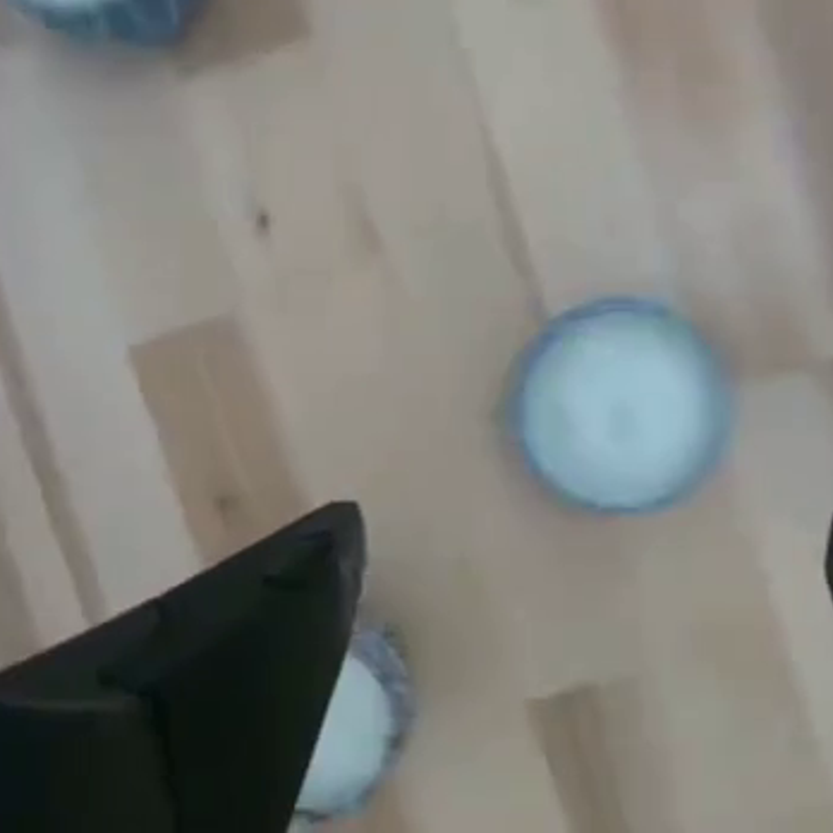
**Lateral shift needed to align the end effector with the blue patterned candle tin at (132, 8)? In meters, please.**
Left by 0.121 m

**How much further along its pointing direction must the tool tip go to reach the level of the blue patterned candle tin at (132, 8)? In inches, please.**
5.8 in

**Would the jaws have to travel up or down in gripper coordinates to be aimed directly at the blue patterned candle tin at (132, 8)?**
Up

